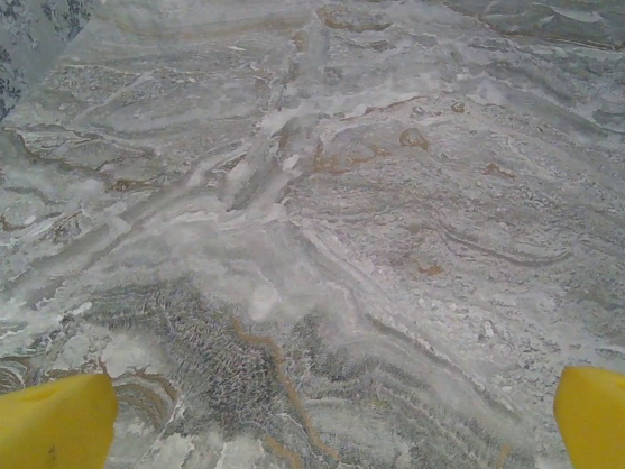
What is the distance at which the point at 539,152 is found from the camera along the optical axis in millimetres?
202

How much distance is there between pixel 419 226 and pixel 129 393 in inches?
4.99

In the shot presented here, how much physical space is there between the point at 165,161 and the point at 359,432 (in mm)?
159

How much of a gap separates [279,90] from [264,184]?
0.237 ft

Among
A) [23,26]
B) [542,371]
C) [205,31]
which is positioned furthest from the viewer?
[23,26]

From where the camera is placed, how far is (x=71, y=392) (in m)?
0.08

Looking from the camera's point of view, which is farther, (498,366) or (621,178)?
(621,178)

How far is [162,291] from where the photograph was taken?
0.18 m

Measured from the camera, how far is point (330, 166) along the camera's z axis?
8.26 inches

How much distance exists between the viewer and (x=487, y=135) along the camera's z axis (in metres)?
0.21

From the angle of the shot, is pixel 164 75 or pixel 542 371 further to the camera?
pixel 164 75

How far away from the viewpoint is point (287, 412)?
5.71 inches

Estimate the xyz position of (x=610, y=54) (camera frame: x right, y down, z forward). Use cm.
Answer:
(16.9, -10.2, 24.0)

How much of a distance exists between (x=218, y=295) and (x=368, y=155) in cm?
9.7

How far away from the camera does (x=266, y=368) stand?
15.5cm

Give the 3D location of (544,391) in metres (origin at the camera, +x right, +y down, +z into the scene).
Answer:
(0.075, 0.051, 0.140)

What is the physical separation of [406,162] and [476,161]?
32mm

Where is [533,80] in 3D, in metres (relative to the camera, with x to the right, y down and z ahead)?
(0.120, -0.084, 0.234)

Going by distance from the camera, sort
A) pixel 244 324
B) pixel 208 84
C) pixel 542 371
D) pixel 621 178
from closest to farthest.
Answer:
pixel 542 371 < pixel 244 324 < pixel 621 178 < pixel 208 84

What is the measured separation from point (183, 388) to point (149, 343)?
23 mm

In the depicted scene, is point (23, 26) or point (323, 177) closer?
point (323, 177)

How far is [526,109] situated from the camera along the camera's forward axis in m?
0.22

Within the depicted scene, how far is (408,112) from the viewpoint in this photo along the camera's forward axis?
227mm
